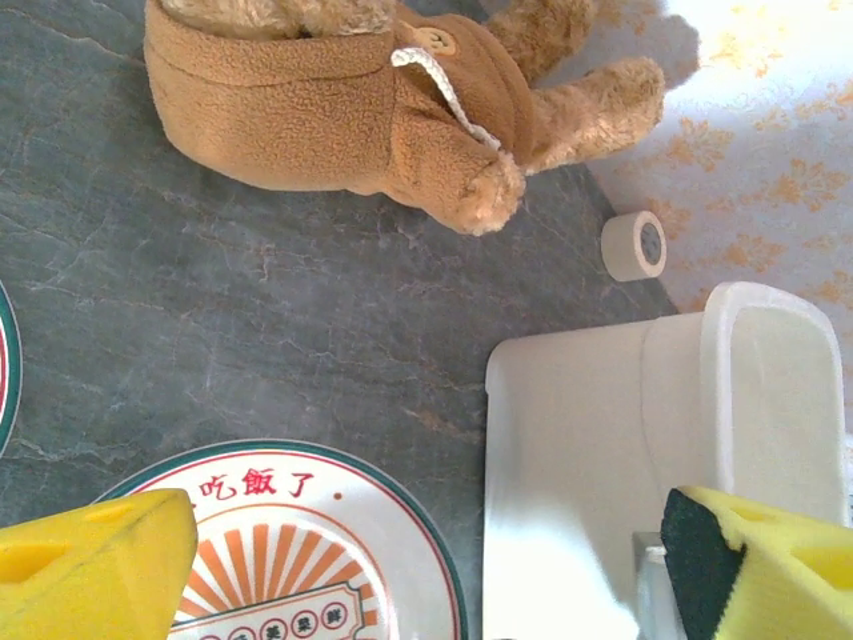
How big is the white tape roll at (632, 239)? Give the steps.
Physical span: about 6.2 cm
Edges: (629, 215), (638, 279)
Apparent span = sqrt((638 - 629)^2 + (279 - 215)^2) = 65 px
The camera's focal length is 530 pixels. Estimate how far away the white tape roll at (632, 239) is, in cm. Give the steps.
Distance = focal length * physical span / apparent span = 530 * 6.2 / 65 = 50.6 cm
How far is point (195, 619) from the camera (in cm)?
25.1
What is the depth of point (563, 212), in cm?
48.4
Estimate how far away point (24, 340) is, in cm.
22.2
